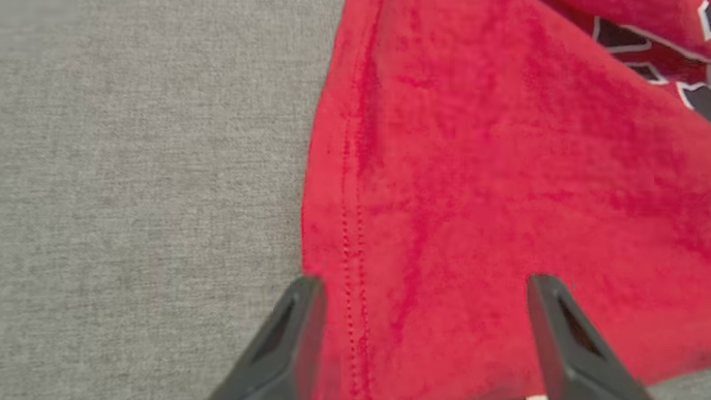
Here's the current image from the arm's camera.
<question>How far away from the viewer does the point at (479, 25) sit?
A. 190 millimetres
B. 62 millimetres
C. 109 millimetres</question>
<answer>A. 190 millimetres</answer>
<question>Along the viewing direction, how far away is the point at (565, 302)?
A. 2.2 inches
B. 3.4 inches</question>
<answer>B. 3.4 inches</answer>
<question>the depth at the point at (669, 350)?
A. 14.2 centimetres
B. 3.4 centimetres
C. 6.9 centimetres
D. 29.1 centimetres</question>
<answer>A. 14.2 centimetres</answer>
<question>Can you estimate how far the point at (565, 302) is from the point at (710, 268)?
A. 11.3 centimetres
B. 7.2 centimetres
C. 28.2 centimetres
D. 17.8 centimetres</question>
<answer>A. 11.3 centimetres</answer>
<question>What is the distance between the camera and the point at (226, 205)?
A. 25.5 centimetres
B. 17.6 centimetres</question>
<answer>B. 17.6 centimetres</answer>
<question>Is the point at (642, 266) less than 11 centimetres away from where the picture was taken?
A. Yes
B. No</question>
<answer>B. No</answer>
